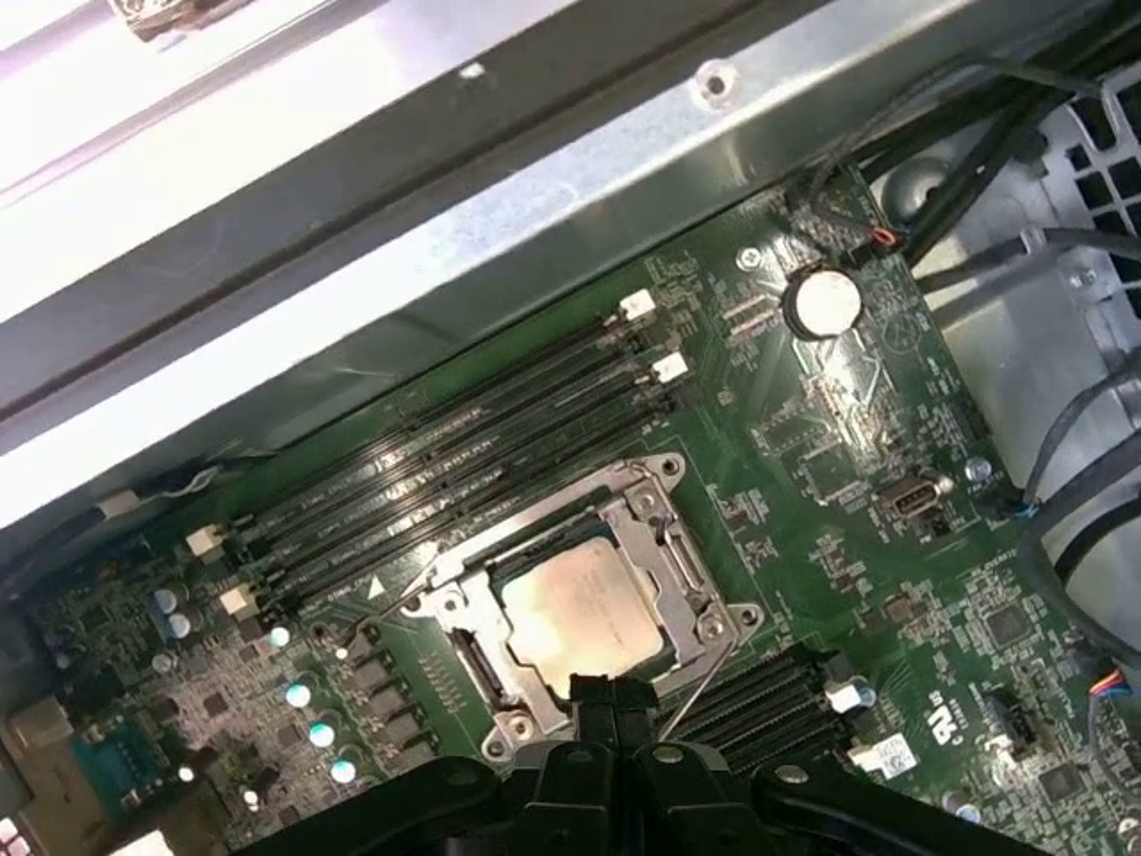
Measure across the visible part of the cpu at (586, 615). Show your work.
Physical size ~ 4.6 cm
Endpoints: (513, 652), (639, 589)
Apparent size = sqrt((639 - 513)**2 + (652 - 589)**2) = 141 px
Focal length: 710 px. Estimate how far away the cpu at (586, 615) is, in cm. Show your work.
Depth = focal length * physical size / apparent size = 710 * 4.6 / 141 = 23.2 cm
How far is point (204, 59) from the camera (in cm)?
24.3
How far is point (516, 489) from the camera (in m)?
0.228
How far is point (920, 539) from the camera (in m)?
0.233
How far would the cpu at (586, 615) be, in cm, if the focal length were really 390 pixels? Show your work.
Depth = focal length * physical size / apparent size = 390 * 4.6 / 141 = 12.7 cm
